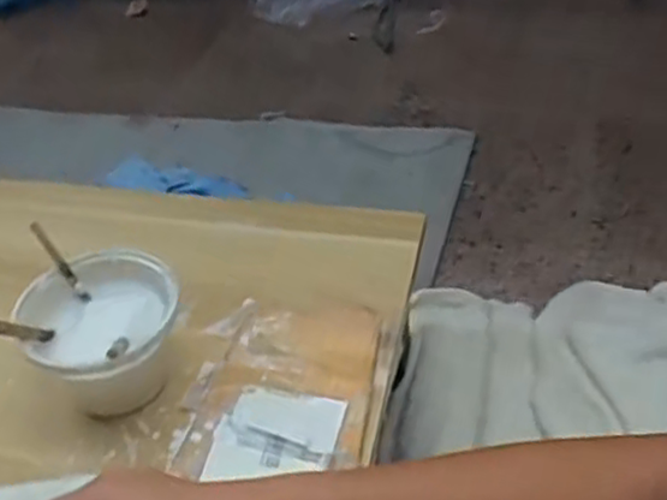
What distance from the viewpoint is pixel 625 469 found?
39.9 cm

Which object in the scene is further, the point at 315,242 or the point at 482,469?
the point at 315,242

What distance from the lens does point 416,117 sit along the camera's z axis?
209.3 cm

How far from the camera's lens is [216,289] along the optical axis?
67.5 cm

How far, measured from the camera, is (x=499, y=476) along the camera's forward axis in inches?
16.72

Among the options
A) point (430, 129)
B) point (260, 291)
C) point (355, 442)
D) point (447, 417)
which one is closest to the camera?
point (355, 442)

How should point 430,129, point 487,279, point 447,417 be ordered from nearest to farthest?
point 447,417 < point 487,279 < point 430,129

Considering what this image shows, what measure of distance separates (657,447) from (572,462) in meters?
0.040

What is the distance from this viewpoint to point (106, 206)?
749 mm

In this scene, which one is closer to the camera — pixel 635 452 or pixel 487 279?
pixel 635 452

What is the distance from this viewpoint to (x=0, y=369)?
23.84 inches

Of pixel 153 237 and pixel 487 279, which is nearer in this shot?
pixel 153 237

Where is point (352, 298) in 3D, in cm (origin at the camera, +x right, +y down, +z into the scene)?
(1.5, 3.8, 65.4)

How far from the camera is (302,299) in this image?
2.138 feet

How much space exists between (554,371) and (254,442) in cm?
32.4

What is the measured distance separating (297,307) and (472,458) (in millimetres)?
237

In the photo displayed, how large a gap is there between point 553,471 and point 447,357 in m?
0.349

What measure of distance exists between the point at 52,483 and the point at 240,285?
0.220 m

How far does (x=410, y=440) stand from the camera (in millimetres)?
721

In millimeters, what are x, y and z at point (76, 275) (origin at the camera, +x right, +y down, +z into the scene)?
(-183, 18, 581)

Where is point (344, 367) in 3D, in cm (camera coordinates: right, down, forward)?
(0.8, 8.3, 58.7)

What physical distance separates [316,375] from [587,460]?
22.0 cm

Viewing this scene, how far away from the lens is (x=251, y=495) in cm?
45.5
